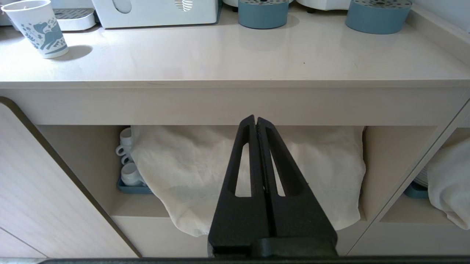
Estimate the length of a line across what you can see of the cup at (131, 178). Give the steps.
True size ≈ 7.6 cm
Opposite edges: (124, 165), (136, 186)
Size in pixels = √((136 - 124)² + (186 - 165)²) = 24 px
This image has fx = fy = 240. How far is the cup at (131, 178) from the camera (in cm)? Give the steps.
Depth = focal length · true size / size in pixels = 240 · 7.6 / 24 = 76.0 cm
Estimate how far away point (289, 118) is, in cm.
44.0
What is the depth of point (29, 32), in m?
0.424
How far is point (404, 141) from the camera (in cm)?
54.3
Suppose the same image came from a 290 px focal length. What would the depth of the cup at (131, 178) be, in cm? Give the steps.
Depth = focal length · true size / size in pixels = 290 · 7.6 / 24 = 91.8 cm
